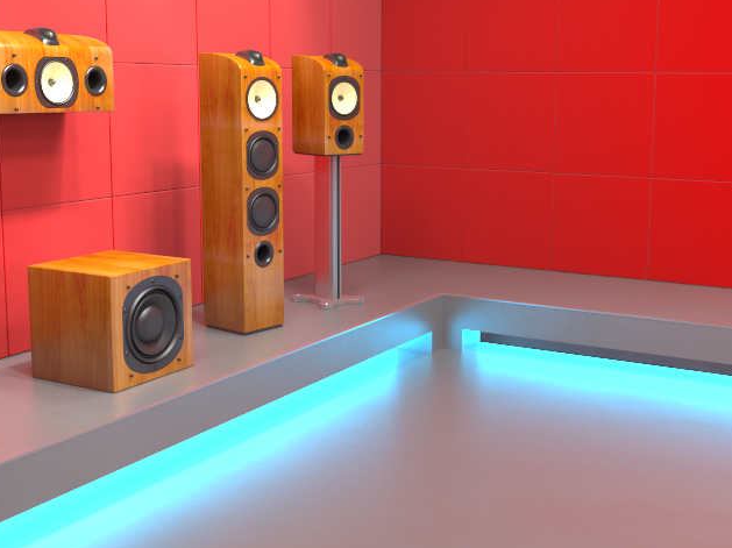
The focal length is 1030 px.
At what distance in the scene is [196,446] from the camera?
3458mm

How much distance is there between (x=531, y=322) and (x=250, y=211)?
1365mm

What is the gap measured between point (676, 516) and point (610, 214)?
7.76ft

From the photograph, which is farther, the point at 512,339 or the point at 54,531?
the point at 512,339

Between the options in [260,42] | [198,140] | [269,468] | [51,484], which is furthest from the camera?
[260,42]

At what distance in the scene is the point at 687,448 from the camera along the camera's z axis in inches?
133

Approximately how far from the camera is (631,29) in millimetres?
4793

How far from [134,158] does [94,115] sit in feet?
0.85

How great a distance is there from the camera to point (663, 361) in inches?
172

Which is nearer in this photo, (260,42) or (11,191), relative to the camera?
(11,191)

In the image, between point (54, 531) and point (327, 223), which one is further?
point (327, 223)

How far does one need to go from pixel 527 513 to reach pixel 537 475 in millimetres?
293

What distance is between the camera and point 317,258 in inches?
175

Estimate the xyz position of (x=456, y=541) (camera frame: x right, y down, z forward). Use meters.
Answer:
(0.24, 0.70, 2.72)

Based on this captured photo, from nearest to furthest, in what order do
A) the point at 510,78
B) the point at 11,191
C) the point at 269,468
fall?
1. the point at 269,468
2. the point at 11,191
3. the point at 510,78

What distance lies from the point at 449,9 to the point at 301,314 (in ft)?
6.46

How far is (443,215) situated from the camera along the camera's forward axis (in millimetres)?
5471

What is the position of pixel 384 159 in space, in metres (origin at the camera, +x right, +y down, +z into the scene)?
(0.10, -0.62, 5.61)

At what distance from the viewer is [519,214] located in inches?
206

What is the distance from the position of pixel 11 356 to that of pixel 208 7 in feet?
5.37

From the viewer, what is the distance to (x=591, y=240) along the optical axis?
16.6ft

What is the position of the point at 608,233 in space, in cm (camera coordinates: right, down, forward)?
(119, -20, 501)

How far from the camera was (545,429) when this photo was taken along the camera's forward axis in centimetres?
358
